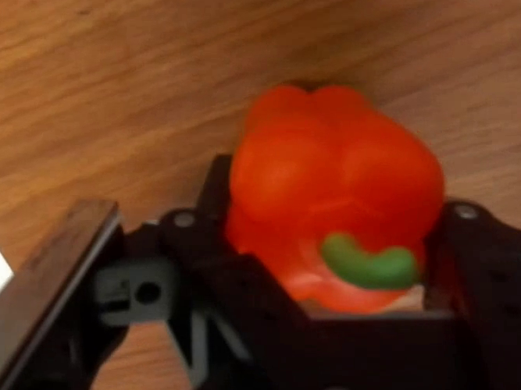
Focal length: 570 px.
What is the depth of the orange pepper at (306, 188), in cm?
12.6
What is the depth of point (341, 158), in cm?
12.9
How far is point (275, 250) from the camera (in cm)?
12.5
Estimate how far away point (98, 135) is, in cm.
19.2
